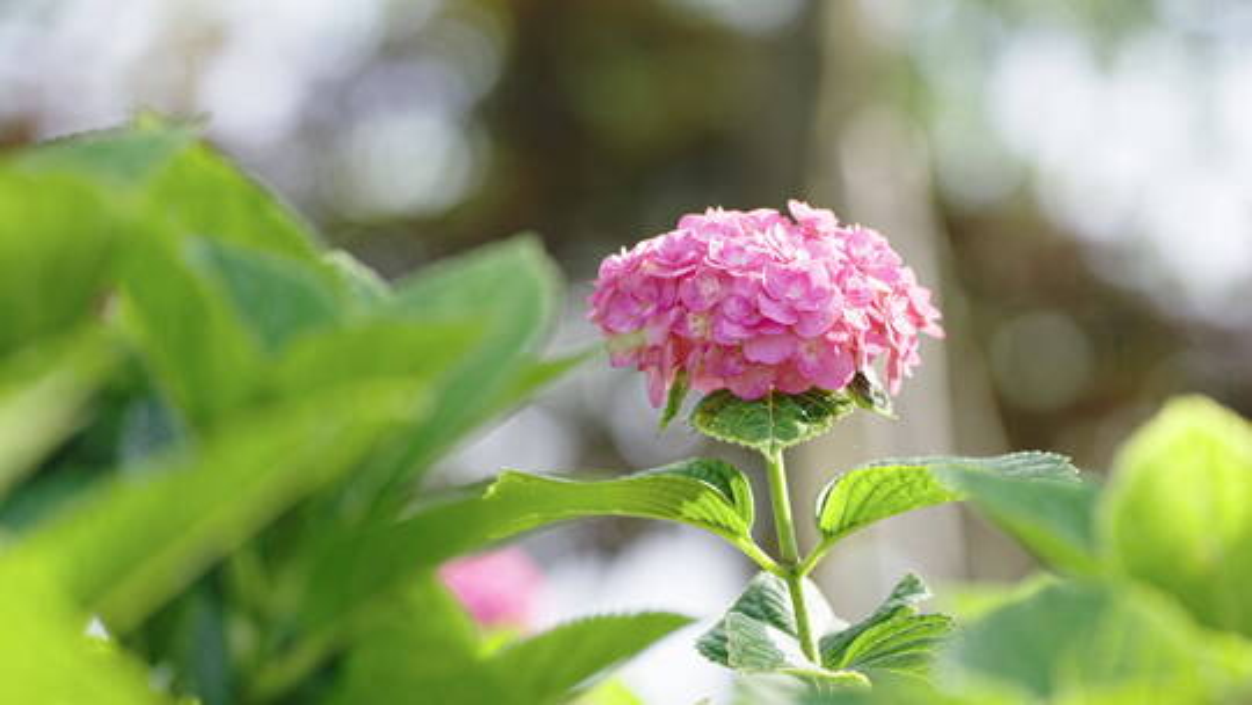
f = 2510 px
distant one of the spot at (450, 302), the green stem: green stem
distance from camera to the hydrangea flower head located at (761, 304) (centimeters): 105.1
the spot at (1178, 504)–the hydrangea flower head located at (761, 304) distance (centimeters): 38.7
nearer the camera, the spot at (112, 557) or the spot at (701, 242): spot at (112, 557)
depth at the spot at (1178, 504) (centimeters): 68.0
the green stem located at (789, 550) / the spot at (450, 302) distance (centimeters): 34.7
